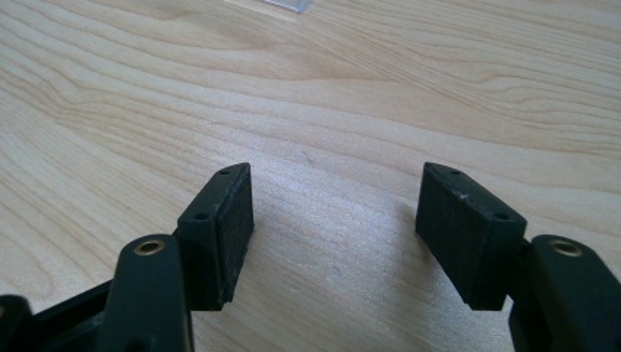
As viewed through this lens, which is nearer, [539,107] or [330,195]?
[330,195]

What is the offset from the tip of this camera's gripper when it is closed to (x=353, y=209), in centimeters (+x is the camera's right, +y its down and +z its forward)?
(0.7, 0.5, 0.1)

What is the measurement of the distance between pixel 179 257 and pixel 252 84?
10.0 centimetres

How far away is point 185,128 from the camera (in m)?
0.131

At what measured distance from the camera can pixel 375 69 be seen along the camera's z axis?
0.484 feet

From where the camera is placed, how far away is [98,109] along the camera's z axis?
0.136 m

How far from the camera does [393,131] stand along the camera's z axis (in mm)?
130

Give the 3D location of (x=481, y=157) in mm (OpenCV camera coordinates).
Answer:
(67, -7, 124)

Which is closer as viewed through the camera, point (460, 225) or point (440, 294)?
point (460, 225)

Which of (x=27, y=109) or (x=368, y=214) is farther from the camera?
(x=27, y=109)

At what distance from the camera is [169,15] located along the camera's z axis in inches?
6.57

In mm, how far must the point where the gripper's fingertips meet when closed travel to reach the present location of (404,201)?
26

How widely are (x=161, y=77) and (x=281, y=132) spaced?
65 millimetres

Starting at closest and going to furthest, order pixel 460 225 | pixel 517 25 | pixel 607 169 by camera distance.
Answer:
pixel 460 225, pixel 607 169, pixel 517 25

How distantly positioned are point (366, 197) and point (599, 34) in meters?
0.153

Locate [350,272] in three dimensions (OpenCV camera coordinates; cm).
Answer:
(1.3, 3.1, 10.2)

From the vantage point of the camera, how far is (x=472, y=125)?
0.433ft

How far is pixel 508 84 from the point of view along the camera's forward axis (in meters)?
0.143

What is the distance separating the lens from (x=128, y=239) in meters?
0.108

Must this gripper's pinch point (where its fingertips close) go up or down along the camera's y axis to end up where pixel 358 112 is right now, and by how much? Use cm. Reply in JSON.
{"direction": "up", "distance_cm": 3.3}

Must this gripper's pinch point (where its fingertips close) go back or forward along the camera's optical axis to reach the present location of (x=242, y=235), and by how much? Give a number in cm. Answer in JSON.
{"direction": "back", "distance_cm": 2.9}

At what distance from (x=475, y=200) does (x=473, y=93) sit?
0.088 m

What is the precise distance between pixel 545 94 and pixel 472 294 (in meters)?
0.115

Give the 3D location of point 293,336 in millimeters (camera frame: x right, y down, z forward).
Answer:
(-5, 47, 93)

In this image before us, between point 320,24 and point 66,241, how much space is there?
5.69 inches

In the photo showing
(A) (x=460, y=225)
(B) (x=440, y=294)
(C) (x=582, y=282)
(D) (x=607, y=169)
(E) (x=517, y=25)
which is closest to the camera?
(C) (x=582, y=282)

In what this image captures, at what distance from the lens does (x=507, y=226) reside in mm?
65
